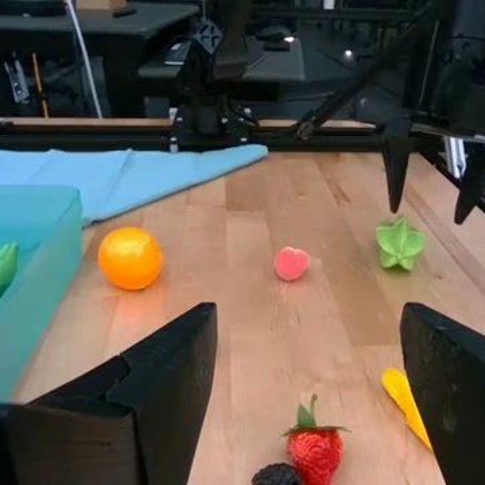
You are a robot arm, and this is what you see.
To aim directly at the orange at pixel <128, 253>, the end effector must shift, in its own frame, down.
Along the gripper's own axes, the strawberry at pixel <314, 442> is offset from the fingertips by 13mm right, 131mm down and 96mm forward.
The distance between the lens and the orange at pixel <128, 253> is 372mm.
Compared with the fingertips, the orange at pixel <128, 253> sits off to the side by 134mm left.
